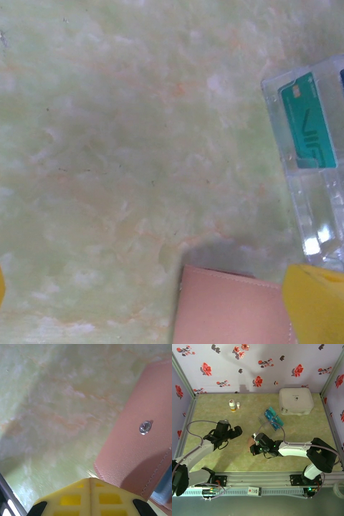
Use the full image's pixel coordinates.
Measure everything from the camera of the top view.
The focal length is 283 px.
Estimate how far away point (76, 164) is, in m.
0.188
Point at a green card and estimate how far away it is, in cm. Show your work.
Pixel: (307, 125)
Endpoints: (296, 80), (318, 167)
Size in pixels = sqrt((318 - 296)^2 + (167 - 80)^2) = 90 px
Physical size: about 8.7 cm
Distance from the camera = focal length * physical size / size in pixels = 283 * 8.7 / 90 = 27.4 cm
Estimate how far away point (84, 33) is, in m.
0.201
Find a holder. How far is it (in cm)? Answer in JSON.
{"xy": [232, 308], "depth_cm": 17.9}
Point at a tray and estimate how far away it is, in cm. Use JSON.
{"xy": [329, 215], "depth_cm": 30.6}
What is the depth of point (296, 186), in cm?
28.9
